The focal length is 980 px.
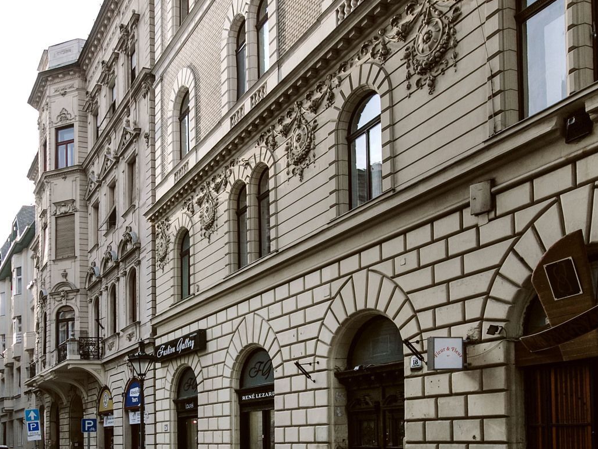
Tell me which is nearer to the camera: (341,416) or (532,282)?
(532,282)

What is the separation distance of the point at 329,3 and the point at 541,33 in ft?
21.2

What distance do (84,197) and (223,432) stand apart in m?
21.9

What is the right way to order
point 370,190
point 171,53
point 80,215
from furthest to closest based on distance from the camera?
point 80,215 → point 171,53 → point 370,190

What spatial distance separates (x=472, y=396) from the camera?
583 inches

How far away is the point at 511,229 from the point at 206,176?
46.2 ft

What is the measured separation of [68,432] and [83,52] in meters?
18.3

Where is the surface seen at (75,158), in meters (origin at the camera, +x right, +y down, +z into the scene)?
(-10.61, -3.14, 45.73)

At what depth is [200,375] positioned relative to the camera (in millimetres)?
26952

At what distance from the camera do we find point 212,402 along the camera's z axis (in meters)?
25.9

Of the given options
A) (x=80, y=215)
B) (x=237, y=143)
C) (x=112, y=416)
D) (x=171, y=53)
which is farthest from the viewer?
(x=80, y=215)

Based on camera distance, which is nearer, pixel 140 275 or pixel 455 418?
pixel 455 418

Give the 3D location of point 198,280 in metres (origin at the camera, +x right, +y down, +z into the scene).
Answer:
(-2.90, 1.61, 27.82)

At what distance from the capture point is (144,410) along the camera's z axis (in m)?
31.8

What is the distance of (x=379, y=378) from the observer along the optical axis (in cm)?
1805

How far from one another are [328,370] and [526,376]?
19.7 ft

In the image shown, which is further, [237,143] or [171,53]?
[171,53]

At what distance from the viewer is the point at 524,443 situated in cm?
1395

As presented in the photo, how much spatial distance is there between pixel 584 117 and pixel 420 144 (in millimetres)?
4065

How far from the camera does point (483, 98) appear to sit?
14.9 meters

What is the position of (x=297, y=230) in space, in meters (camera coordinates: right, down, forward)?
(-0.04, 0.14, 21.17)

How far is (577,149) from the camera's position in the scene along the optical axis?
13.0 metres

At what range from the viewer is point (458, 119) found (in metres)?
15.5
